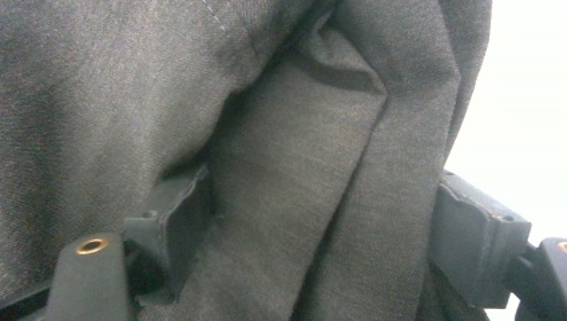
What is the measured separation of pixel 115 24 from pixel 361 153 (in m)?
0.081

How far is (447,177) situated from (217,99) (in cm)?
6.9

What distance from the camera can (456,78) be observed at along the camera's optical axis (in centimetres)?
8.0

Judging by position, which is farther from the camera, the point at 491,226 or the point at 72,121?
the point at 72,121

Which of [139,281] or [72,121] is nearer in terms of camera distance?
[139,281]

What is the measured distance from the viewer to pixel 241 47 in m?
0.075

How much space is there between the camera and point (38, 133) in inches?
3.44

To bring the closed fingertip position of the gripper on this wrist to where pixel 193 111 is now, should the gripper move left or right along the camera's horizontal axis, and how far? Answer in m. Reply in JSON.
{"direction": "left", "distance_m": 0.033}

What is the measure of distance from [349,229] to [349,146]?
0.94 inches

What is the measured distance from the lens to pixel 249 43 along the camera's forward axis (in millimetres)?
75

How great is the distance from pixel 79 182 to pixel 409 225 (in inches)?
4.05

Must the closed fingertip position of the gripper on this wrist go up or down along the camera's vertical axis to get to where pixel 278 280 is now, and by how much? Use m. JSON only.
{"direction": "down", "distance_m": 0.029}

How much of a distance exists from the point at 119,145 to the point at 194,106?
0.030 meters

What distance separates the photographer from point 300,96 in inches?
3.55

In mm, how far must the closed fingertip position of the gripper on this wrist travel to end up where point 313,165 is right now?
28

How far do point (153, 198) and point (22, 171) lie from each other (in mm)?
48

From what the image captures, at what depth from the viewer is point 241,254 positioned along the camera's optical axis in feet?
0.299

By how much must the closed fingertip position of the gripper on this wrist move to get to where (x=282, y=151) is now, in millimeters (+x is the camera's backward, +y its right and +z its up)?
(24, -9, 9)

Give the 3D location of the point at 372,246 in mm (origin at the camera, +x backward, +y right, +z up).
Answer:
(-81, 25, -24)

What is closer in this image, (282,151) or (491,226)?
(491,226)

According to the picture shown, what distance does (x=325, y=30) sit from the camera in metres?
0.088

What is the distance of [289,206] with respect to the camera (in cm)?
8.6

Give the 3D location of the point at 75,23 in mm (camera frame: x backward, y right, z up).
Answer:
(-84, -61, 40)

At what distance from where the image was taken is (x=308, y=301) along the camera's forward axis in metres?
0.086

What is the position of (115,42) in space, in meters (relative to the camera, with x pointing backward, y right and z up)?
(-0.084, -0.049, 0.035)
